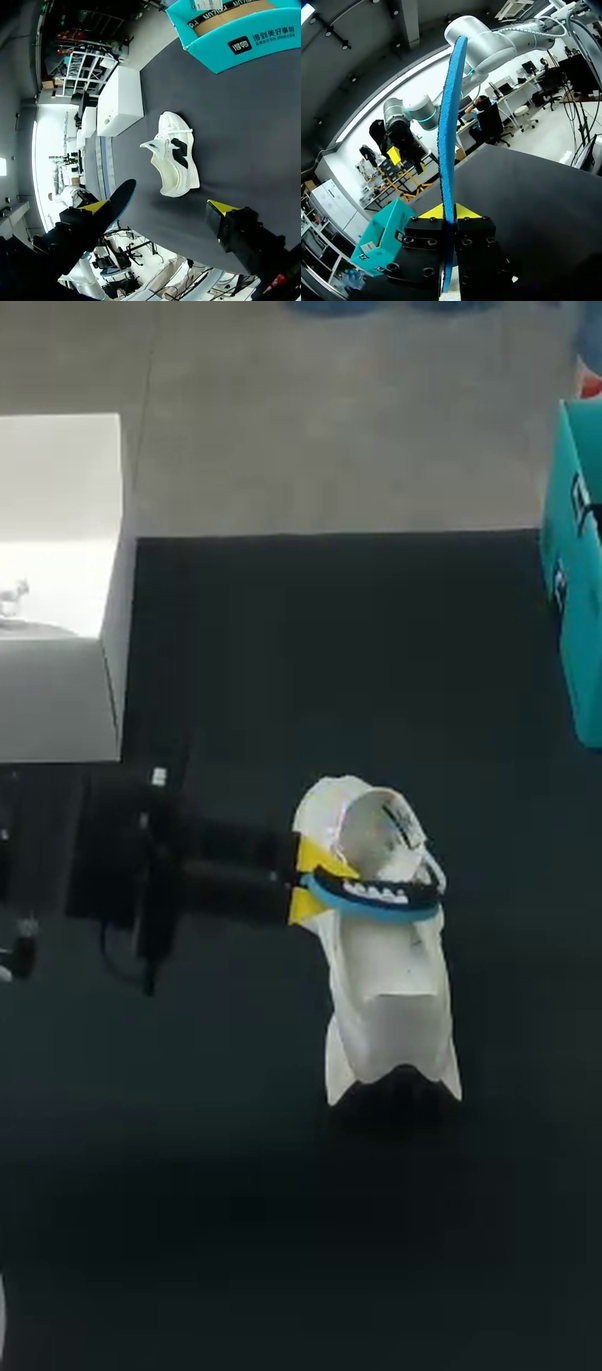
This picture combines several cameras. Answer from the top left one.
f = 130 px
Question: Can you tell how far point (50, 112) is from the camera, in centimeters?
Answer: About 367.7 cm.

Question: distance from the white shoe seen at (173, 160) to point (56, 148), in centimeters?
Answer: About 471.2 cm.

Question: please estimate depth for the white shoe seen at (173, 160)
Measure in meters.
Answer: About 0.364 m.

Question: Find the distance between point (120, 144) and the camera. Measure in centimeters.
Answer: About 87.3 cm.

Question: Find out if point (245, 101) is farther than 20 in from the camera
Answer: No.

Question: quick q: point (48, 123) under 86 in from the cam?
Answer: No.

